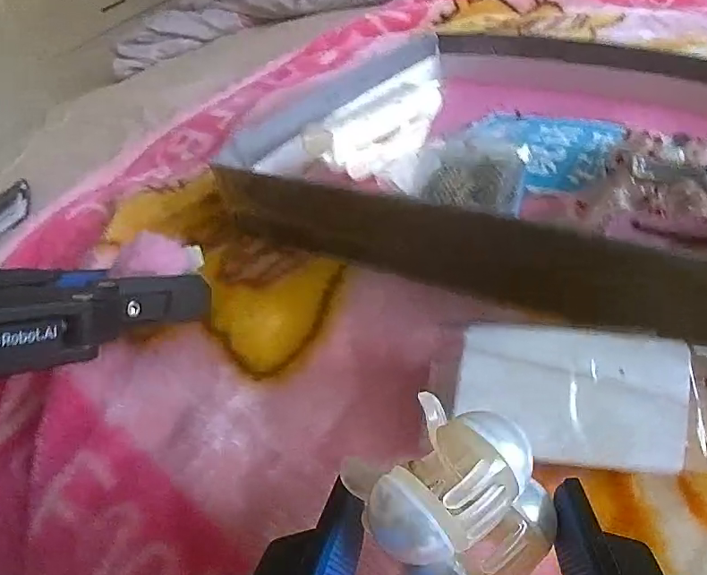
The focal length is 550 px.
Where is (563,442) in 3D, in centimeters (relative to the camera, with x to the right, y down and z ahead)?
(5.8, 4.3, 14.1)

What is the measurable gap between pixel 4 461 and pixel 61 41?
2.218m

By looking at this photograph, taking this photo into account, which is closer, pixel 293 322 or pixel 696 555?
pixel 696 555

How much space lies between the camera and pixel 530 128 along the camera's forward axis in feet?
0.987

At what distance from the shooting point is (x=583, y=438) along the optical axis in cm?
14.0

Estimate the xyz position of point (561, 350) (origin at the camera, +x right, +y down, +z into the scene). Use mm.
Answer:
(61, 18, 152)

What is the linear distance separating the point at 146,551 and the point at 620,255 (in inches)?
7.39

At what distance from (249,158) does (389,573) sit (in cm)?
22.7

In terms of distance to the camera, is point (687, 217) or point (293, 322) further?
point (293, 322)

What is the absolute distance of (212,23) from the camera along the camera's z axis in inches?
38.85

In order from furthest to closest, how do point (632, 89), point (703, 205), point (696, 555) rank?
1. point (632, 89)
2. point (703, 205)
3. point (696, 555)

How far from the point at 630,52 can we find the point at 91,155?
566 mm

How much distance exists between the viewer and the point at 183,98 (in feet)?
2.138

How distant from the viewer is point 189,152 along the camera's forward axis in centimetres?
44.2

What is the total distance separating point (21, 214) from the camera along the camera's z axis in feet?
1.711

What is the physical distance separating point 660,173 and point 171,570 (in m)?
0.238

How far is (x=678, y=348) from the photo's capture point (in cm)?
14.0

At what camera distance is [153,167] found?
0.445m

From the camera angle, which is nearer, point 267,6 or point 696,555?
point 696,555

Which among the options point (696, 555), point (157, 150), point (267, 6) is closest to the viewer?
point (696, 555)

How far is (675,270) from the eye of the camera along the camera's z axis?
143 mm

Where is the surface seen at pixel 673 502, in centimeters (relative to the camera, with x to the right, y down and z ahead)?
(9.0, 6.0, 12.9)

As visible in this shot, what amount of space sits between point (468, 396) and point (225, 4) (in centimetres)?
108.7
